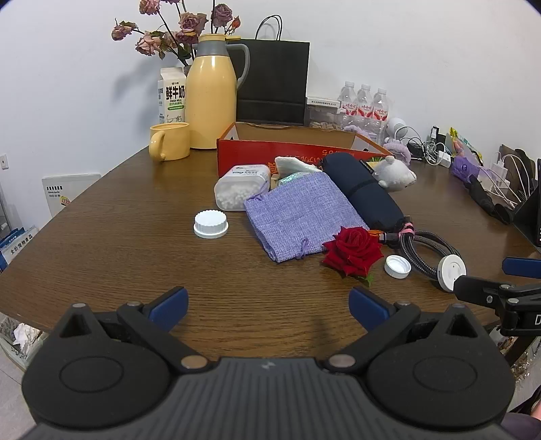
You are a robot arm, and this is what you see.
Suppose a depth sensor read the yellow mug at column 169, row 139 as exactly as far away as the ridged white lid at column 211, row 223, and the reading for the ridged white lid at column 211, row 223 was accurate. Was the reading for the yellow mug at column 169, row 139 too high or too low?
too low

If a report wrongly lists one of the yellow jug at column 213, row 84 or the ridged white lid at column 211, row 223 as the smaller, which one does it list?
the yellow jug

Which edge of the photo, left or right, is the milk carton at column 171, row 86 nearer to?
left

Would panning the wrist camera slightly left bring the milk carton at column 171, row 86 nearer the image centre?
yes

